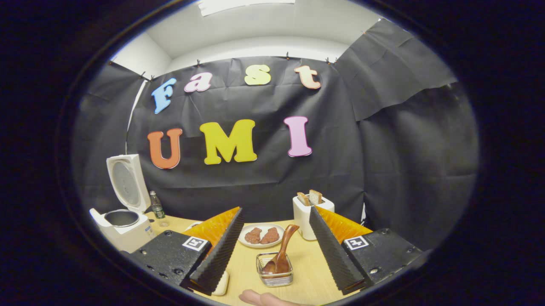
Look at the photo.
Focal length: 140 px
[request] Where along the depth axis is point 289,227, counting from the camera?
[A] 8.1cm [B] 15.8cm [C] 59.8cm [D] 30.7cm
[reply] [D] 30.7cm
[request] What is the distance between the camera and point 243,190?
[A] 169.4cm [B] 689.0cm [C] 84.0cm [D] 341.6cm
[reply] [C] 84.0cm
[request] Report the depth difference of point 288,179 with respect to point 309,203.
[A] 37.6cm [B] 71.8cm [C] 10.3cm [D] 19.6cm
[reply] [A] 37.6cm
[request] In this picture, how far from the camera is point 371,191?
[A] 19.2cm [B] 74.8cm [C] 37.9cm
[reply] [B] 74.8cm
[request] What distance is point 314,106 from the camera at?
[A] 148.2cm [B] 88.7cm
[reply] [B] 88.7cm
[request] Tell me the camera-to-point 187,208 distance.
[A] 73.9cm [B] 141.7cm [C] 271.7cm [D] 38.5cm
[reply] [A] 73.9cm
